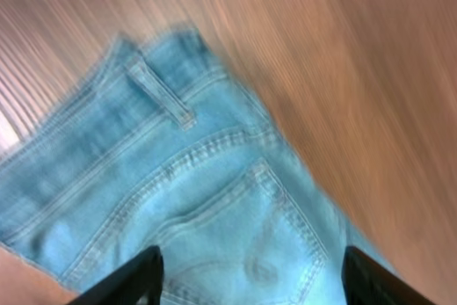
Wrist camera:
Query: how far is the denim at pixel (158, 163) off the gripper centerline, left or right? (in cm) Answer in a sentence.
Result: Lining my fingers up with the denim at pixel (158, 163) takes a sideways move of 8.1 centimeters left.
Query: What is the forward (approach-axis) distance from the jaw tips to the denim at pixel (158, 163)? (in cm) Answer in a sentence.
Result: Moving straight along its axis, the tool tip reaches the level of the denim at pixel (158, 163) after 14.3 centimeters.
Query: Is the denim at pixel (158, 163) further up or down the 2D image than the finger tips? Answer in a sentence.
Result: In the 2D image, the denim at pixel (158, 163) appears further up.
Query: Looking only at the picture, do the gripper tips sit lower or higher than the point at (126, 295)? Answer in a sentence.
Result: The gripper tips are higher in the picture.
